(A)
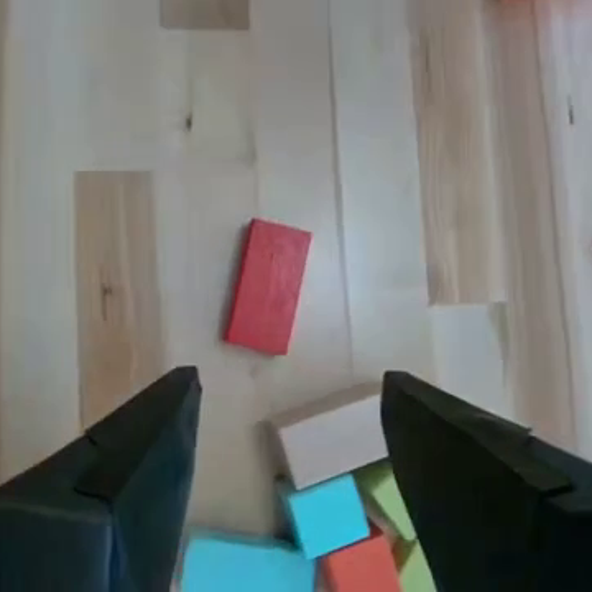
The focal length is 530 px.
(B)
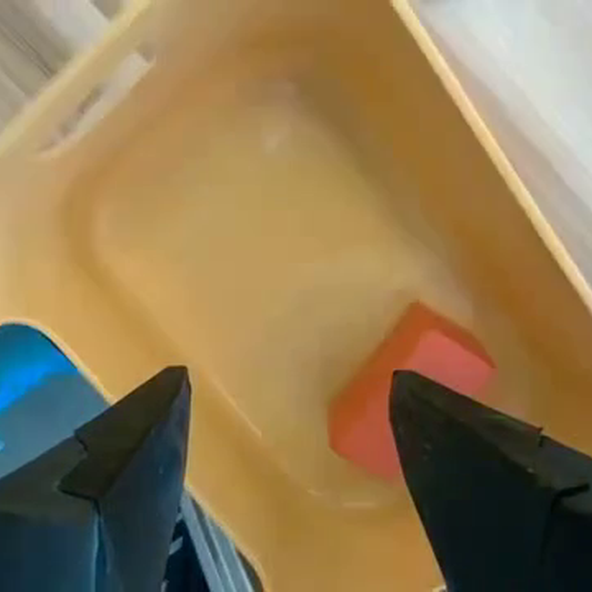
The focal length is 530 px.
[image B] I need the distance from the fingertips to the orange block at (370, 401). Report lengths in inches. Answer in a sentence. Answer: The distance separating the orange block at (370, 401) from the fingertips is 3.7 inches.
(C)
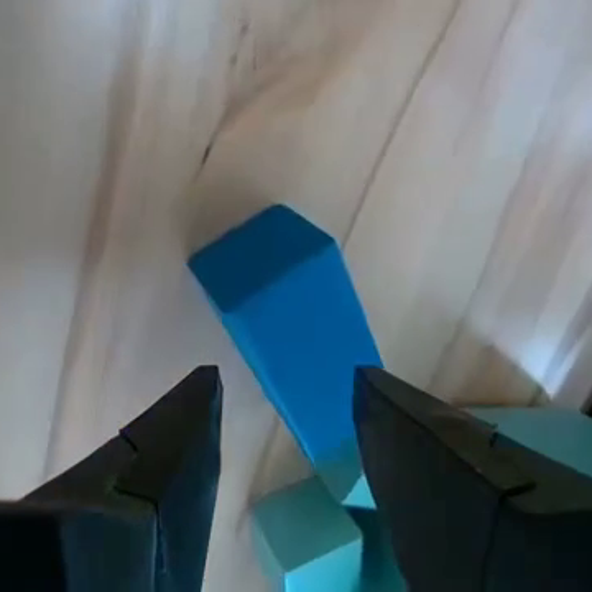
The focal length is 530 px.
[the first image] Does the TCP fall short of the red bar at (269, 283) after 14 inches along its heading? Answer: no
